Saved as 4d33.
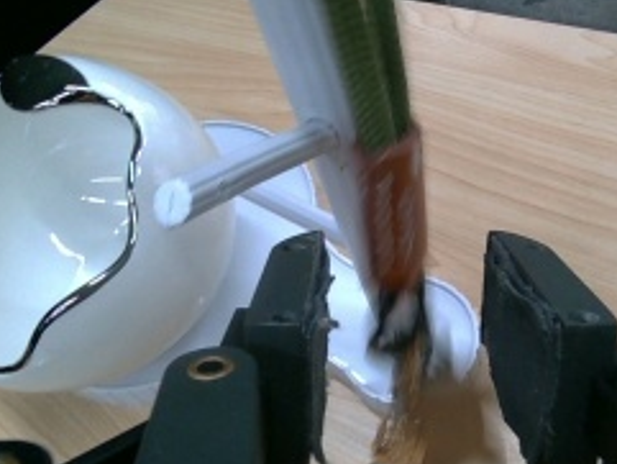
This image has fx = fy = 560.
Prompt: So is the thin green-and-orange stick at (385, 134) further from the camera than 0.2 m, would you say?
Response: No

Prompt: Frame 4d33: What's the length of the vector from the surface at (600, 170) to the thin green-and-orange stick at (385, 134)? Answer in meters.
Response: 0.187 m

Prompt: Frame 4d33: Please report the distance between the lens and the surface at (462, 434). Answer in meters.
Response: 0.207 m

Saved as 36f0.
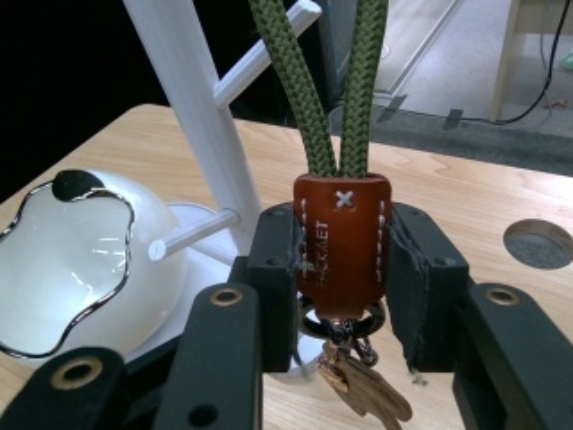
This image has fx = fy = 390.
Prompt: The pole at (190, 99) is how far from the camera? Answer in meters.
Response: 0.140 m

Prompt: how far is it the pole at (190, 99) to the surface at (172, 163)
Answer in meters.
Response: 0.335 m

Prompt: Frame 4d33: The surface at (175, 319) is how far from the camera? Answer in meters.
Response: 0.216 m

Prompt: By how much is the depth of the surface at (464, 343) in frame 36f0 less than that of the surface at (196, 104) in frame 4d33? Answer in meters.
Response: 0.310 m

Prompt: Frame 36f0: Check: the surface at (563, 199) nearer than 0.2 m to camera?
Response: No

